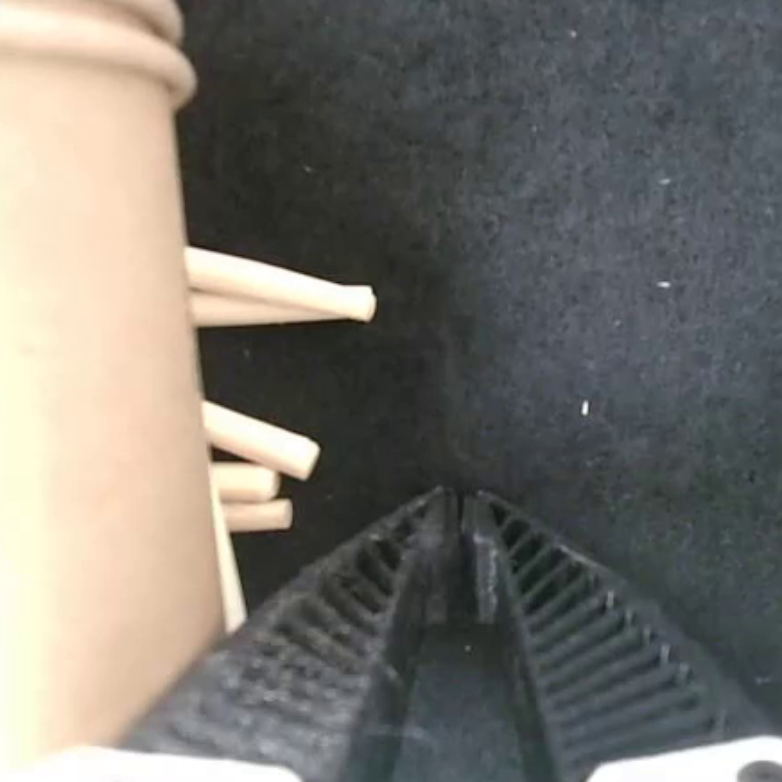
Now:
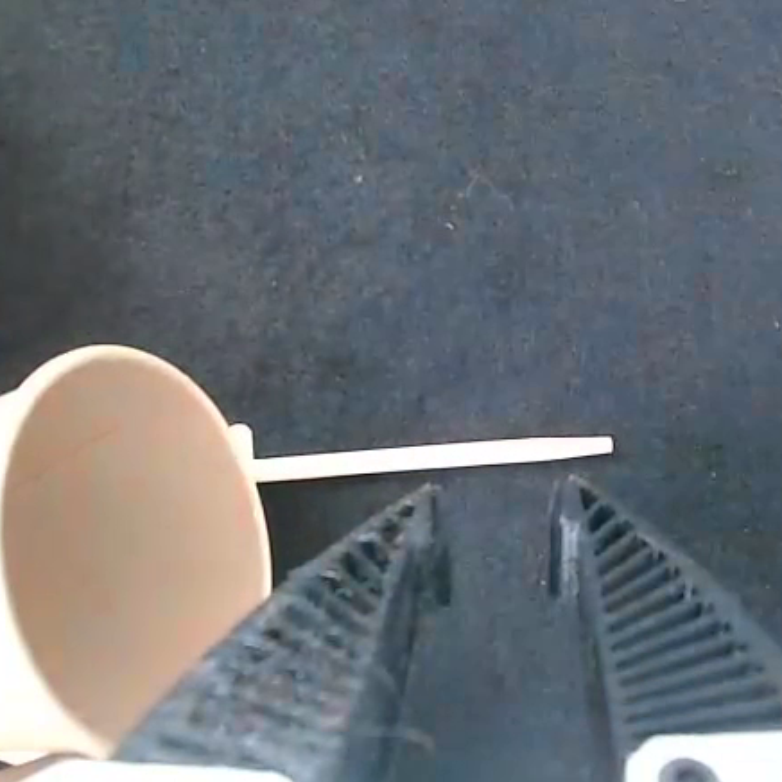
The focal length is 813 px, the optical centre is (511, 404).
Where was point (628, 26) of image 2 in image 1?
out of view
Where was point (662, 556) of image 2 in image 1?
on the gripper
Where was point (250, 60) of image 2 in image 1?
out of view
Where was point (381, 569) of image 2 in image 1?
on the gripper
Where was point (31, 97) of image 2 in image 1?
out of view
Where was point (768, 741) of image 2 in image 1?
on the gripper
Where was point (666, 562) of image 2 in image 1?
on the gripper
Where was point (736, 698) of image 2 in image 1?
on the gripper
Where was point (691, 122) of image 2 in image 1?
out of view
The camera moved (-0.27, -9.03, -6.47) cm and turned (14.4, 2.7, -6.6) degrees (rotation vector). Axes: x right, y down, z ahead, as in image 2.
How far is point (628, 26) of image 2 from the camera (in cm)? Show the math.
In image 1: out of view, so can't triangulate
Depth by eye ≈ 22.7 cm
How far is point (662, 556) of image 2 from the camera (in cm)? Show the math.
In image 1: it moves with the camera, so can't triangulate
Depth by eye ≈ 11.4 cm
